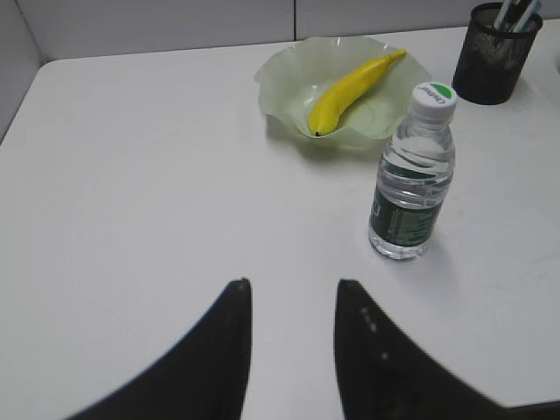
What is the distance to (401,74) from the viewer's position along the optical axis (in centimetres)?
55.2

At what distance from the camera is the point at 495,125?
0.548 m

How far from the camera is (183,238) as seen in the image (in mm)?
444

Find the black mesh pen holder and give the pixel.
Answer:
(496, 54)

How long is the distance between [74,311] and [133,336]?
0.204 ft

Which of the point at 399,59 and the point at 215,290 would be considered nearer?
the point at 215,290

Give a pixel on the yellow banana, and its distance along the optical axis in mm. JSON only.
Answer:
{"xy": [353, 88], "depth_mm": 544}

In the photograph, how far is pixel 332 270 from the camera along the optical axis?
0.415 metres

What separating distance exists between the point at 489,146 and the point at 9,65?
0.621 m

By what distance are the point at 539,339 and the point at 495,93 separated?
32.7 cm

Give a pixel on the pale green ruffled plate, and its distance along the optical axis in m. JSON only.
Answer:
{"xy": [278, 95], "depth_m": 0.566}

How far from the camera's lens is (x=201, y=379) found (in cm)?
7.4

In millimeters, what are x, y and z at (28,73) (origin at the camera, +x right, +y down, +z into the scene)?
(-359, -196, 628)

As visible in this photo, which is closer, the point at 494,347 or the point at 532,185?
the point at 494,347

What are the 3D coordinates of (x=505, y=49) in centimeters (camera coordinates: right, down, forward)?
(26.8, -19.1, 51.7)

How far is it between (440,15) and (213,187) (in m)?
0.484

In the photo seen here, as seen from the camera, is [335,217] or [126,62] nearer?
[335,217]

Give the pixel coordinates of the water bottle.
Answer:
(413, 174)

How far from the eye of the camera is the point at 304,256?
1.396 ft

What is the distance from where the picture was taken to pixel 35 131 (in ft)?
1.836

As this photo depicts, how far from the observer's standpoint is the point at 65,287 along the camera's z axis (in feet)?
1.346
